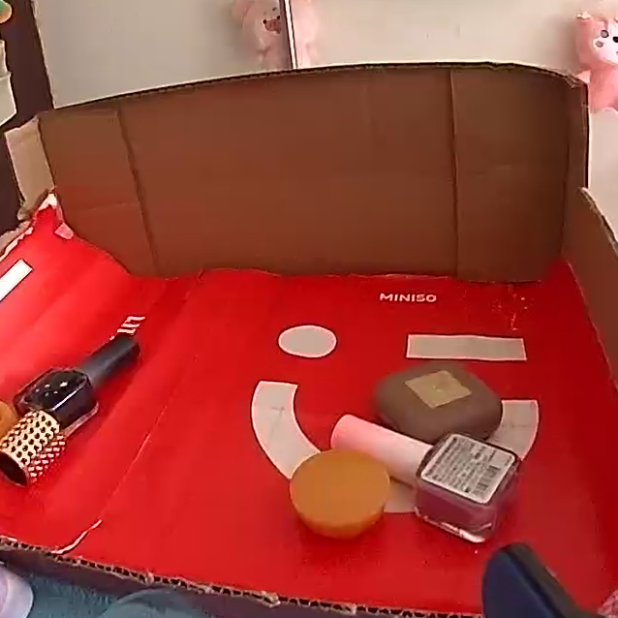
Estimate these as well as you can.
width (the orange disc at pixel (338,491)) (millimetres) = 37
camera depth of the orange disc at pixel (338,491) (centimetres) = 21.4
